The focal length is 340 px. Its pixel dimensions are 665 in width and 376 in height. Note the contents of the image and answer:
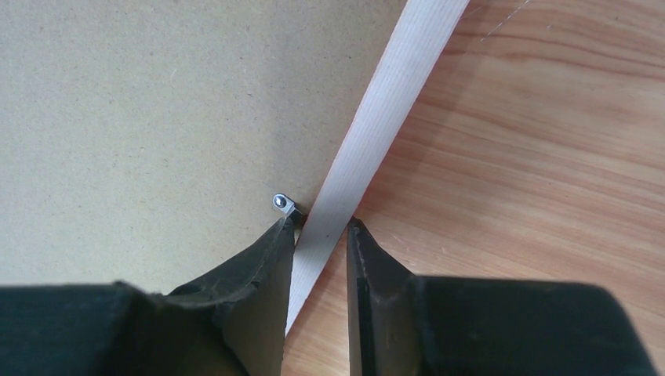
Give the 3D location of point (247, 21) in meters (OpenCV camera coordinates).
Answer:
(-0.031, -0.063, 0.128)

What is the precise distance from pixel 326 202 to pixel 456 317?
0.104 meters

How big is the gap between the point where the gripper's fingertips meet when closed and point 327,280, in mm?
40

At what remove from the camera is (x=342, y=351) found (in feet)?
0.643

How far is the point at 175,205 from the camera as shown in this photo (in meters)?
0.182

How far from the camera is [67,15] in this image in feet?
0.483

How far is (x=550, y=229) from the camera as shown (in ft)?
0.434

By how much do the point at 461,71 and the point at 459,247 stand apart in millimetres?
74

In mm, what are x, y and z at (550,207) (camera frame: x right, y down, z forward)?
(85, 8, 129)

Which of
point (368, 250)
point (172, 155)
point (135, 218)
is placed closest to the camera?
point (368, 250)

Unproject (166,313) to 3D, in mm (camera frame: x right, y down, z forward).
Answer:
(-22, 17, 45)

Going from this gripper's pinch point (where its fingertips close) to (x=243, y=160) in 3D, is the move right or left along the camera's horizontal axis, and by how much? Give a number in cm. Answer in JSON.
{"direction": "left", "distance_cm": 3.4}

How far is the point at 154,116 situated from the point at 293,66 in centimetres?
7.7

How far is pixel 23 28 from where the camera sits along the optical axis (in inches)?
6.14

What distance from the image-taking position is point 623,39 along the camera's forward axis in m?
0.102

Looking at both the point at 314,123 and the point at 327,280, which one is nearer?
the point at 314,123

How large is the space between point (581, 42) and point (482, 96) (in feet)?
0.103

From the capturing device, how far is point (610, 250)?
129mm

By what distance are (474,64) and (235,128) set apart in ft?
0.327

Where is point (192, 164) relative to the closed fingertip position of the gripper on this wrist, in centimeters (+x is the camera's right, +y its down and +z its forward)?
(-6.2, -2.9, 1.7)

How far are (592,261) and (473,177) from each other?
59 mm

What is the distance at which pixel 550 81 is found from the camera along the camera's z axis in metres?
0.111

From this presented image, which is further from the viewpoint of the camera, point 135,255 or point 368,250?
point 135,255

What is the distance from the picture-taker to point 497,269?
5.75 inches

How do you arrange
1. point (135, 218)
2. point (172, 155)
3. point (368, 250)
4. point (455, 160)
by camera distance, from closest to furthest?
1. point (368, 250)
2. point (455, 160)
3. point (172, 155)
4. point (135, 218)

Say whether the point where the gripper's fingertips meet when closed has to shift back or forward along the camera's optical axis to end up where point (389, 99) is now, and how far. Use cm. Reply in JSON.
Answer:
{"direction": "back", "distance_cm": 3.6}

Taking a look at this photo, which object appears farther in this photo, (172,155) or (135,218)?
(135,218)
